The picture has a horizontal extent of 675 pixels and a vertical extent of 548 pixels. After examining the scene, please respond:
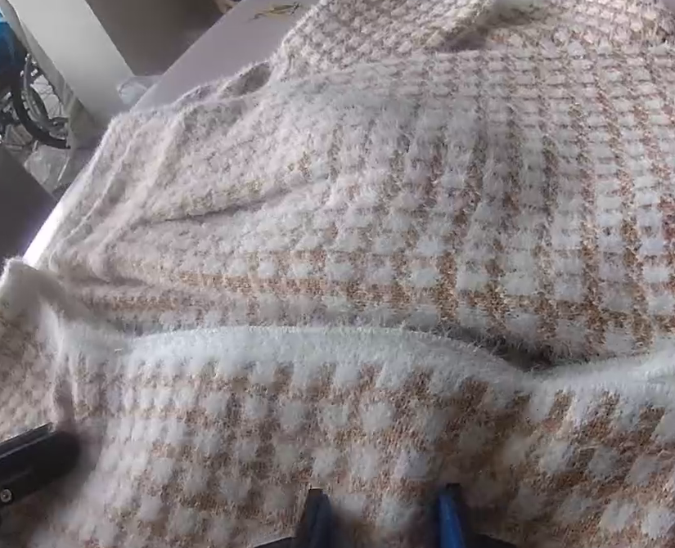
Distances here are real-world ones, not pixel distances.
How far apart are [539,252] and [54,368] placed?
21.4 cm

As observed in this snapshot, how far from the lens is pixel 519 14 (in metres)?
0.274

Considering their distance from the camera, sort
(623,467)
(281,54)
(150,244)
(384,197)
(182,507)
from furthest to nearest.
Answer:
(281,54) > (150,244) > (384,197) > (182,507) > (623,467)

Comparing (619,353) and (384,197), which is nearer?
(619,353)

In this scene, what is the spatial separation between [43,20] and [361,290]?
1.709 metres

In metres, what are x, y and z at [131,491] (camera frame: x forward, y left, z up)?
(0.136, 0.066, -0.064)

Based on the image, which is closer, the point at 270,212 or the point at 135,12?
the point at 270,212

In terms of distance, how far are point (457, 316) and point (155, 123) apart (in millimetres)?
246

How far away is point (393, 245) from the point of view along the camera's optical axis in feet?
0.501

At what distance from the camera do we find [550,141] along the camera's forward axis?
0.172 m

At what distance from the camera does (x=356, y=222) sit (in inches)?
6.50

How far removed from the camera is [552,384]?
0.114m

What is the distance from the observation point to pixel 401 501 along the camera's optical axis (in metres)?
0.110

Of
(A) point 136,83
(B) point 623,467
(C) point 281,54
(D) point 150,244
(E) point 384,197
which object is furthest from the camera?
(A) point 136,83

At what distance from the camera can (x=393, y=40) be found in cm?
29.0

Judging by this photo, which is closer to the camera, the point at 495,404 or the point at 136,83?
the point at 495,404

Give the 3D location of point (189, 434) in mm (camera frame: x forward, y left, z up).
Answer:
(142, 46, -47)

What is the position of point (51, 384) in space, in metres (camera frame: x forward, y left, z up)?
(0.207, 0.136, -0.045)

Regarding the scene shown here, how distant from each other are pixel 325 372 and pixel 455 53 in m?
0.178

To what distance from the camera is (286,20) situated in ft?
1.532

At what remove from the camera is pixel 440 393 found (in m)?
0.119

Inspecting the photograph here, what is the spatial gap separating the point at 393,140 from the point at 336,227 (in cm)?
4.2

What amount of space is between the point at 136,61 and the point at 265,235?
1522mm
